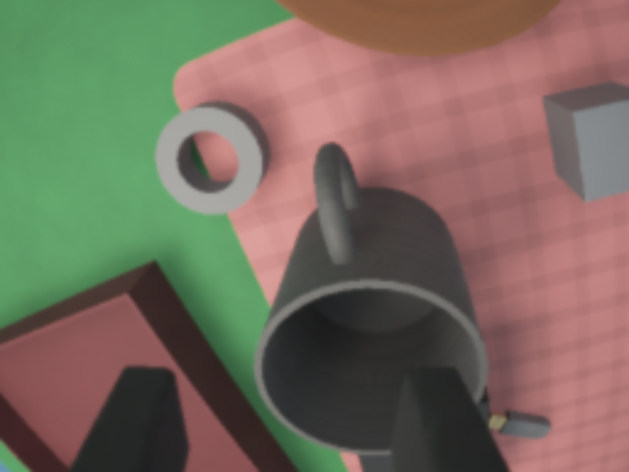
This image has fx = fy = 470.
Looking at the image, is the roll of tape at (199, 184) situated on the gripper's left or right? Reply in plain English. From what I can see, left.
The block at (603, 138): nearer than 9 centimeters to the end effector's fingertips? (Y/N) N
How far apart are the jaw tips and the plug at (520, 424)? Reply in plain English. About 26.8 centimeters from the plug at (520, 424).
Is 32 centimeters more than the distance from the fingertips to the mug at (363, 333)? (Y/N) Y
